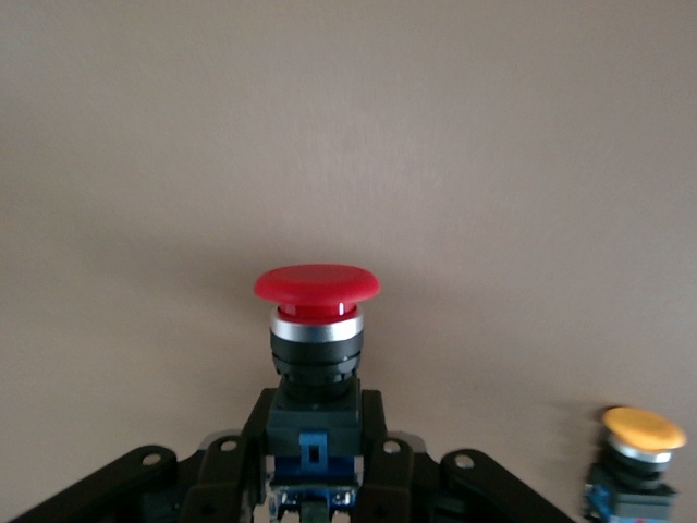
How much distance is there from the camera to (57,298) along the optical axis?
0.819 ft

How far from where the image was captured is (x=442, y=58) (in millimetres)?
239

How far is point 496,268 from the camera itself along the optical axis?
25.4cm

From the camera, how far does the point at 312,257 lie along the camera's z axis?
251mm

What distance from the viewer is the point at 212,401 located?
0.852 feet

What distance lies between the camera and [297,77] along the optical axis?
238 mm

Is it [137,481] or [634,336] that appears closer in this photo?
[137,481]

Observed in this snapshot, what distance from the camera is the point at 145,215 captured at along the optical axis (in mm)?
245

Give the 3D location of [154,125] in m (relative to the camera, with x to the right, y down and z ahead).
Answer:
(-0.113, -0.079, 0.239)

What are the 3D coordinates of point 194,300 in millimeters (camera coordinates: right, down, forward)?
(-94, 22, 252)

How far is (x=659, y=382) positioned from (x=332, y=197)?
0.24 metres

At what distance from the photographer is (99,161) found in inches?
9.49

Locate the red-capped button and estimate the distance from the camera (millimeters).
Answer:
[317,287], 123 millimeters

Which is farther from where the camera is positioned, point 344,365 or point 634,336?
point 634,336

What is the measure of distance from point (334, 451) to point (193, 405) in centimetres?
16.6

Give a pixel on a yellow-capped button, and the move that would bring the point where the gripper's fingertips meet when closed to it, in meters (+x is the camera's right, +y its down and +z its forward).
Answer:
[642, 430], offset (0.182, 0.039, 0.082)

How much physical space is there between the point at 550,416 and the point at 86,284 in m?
0.30

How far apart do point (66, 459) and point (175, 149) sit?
0.20 metres

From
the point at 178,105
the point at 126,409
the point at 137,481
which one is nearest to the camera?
the point at 137,481
